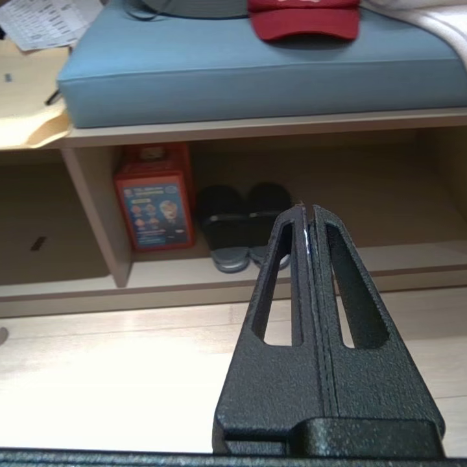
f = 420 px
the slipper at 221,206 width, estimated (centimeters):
9.7
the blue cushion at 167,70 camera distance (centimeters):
61.0
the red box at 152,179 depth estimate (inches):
32.7
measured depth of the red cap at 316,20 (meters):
0.633
